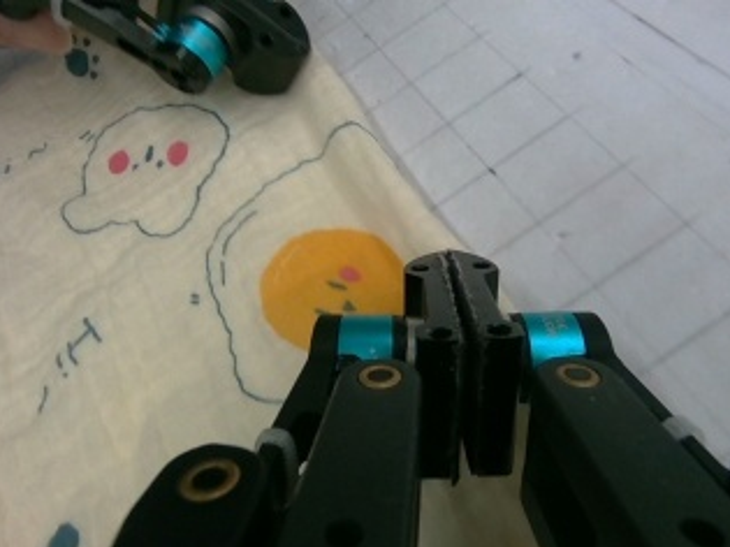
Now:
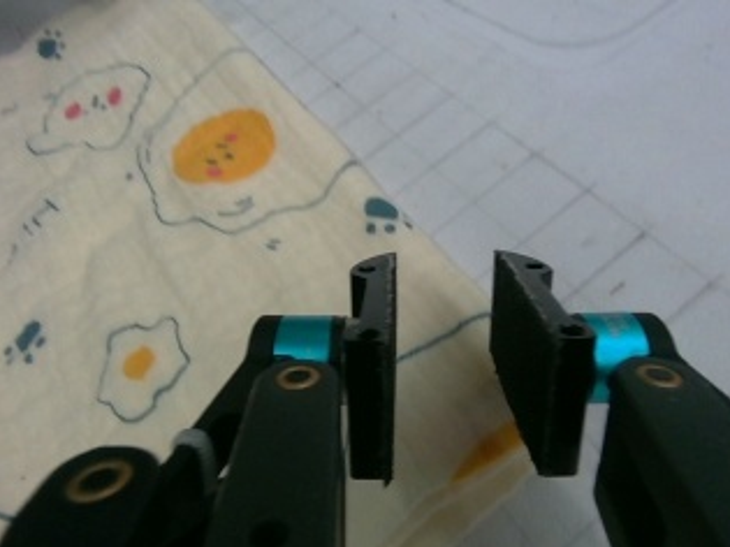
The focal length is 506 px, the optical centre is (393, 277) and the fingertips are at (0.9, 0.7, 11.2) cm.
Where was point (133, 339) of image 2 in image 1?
out of view
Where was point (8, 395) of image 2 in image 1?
out of view
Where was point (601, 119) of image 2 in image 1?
out of view
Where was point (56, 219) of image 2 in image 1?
[99, 355]
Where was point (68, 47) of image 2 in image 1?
[103, 61]
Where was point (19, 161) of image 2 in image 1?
[52, 234]
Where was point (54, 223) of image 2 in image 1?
[96, 363]
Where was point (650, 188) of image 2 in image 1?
out of view
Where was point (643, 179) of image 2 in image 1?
out of view
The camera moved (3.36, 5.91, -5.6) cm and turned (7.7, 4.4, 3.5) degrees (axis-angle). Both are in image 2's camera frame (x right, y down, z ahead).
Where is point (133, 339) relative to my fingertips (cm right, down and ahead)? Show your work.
Same point in image 1: out of view, so can't triangulate
Estimated depth ~ 15.2 cm
Right of the camera = (x - centre x) * depth / focal length = (133 - 393) * 15.2 / 506 = -7.8 cm
Down from the camera = (y - centre y) * depth / focal length = (339 - 277) * 15.2 / 506 = 1.9 cm
From the fingertips = (right, down, depth) - fingertips = (-7.8, 1.9, 15.2) - (0.9, 0.7, 11.2) = (-8.7, 1.2, 4.0) cm
If I closed now, would that point be between the fingertips? no
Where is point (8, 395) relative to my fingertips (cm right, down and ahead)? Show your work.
Same point in image 1: out of view, so can't triangulate
Estimated depth ~ 15.4 cm
Right of the camera ~ -11.9 cm
Down from the camera ~ 3.6 cm
From the fingertips = (right, down, depth) - fingertips = (-11.9, 3.6, 15.4) - (0.9, 0.7, 11.2) = (-12.8, 2.9, 4.2) cm
If I closed now, would that point be between the fingertips? no
